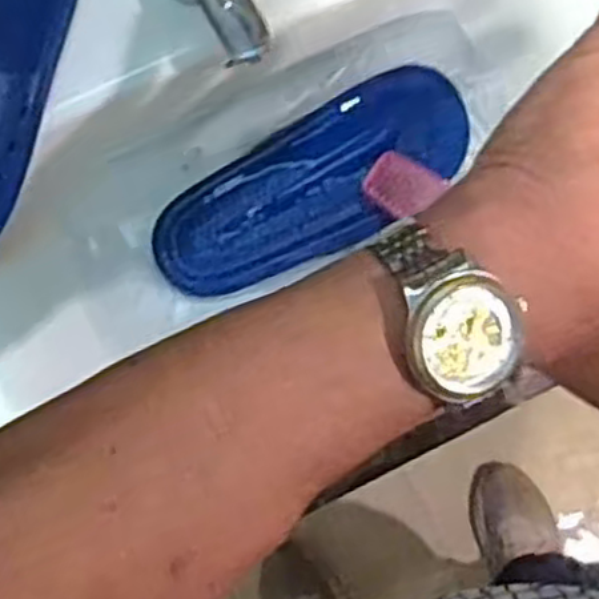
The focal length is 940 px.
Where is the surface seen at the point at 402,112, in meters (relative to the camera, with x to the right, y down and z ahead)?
(0.083, -0.150, 0.746)

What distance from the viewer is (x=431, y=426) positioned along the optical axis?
28.12 inches

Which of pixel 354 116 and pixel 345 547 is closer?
pixel 354 116

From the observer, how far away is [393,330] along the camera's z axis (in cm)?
28.7

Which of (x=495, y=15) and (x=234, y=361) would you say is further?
(x=495, y=15)

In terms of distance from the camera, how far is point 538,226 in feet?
1.00

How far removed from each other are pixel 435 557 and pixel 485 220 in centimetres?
115.7

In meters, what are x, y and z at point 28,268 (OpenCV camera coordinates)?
(-0.200, -0.023, 0.702)

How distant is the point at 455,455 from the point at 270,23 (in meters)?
0.84

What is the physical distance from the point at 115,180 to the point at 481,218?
486 millimetres

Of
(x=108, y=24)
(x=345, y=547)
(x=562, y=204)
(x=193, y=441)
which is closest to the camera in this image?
(x=193, y=441)

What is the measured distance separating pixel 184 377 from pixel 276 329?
0.03 m

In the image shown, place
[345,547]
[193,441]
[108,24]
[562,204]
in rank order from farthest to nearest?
[345,547] → [108,24] → [562,204] → [193,441]

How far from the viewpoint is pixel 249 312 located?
296mm

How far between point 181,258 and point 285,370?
451 millimetres

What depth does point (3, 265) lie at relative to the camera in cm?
69.2

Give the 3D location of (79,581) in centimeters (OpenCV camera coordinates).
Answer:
(-6.0, 7.6, 25.9)

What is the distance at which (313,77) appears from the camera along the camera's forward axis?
0.78 metres

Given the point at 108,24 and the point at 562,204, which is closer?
the point at 562,204

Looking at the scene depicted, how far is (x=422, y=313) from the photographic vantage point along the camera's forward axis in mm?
279

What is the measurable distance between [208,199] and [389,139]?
5.92 inches

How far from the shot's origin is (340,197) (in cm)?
72.6

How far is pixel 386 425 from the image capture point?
29.3 cm
